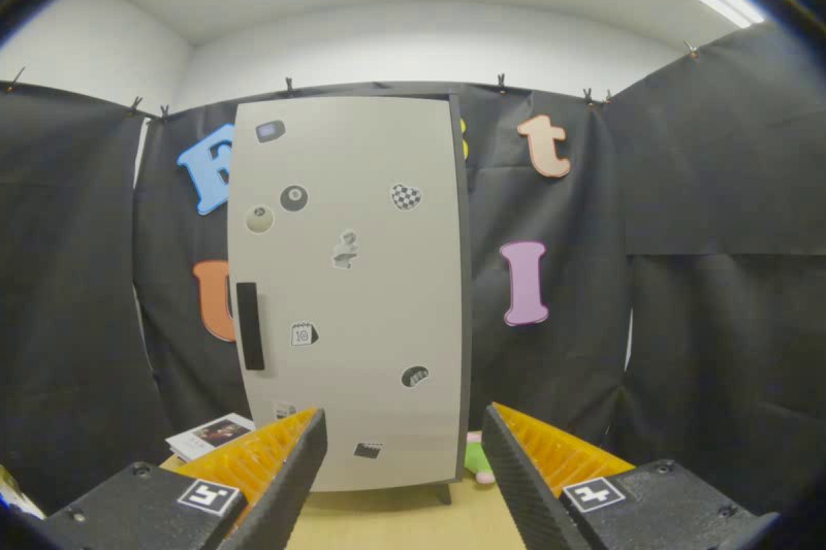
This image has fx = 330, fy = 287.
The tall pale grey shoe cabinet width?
0.290 metres
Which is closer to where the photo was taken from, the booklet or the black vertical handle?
the black vertical handle
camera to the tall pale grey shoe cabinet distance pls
0.385 metres
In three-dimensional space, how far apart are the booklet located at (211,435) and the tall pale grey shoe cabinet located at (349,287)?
0.705 metres
